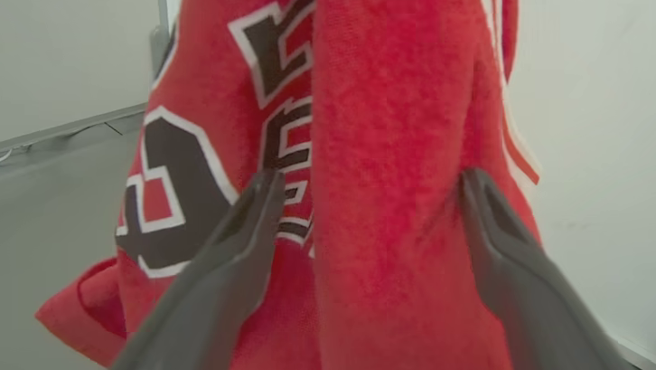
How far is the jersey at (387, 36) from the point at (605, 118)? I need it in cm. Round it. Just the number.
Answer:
51
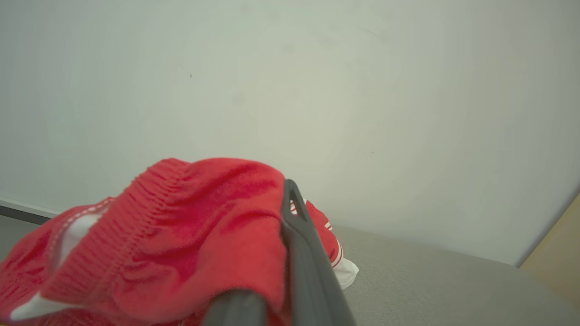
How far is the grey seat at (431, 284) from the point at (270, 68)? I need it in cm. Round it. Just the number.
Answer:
63
